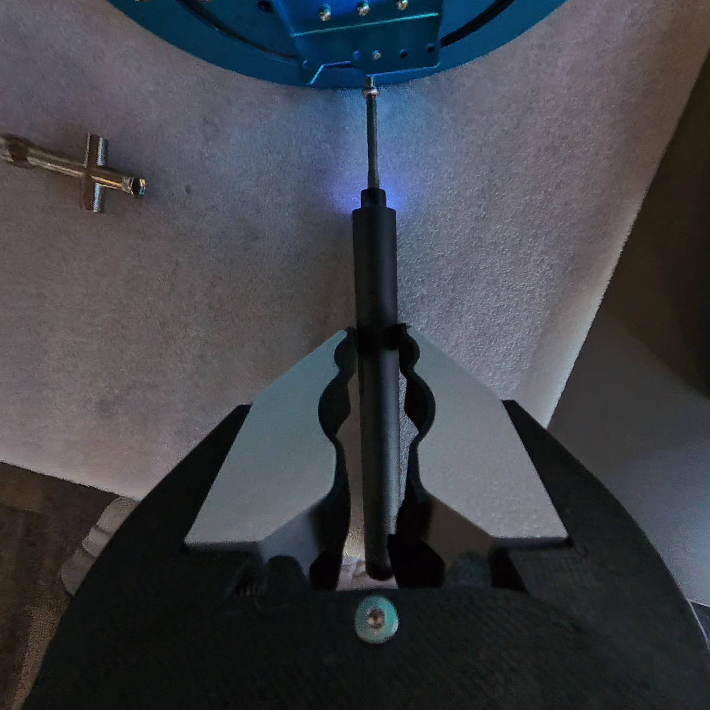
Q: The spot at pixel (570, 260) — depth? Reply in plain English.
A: The range from the camera to the spot at pixel (570, 260) is 0.147 m.
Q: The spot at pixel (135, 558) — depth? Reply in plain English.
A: The range from the camera to the spot at pixel (135, 558) is 0.064 m.
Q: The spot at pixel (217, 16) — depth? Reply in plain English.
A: The range from the camera to the spot at pixel (217, 16) is 0.099 m.
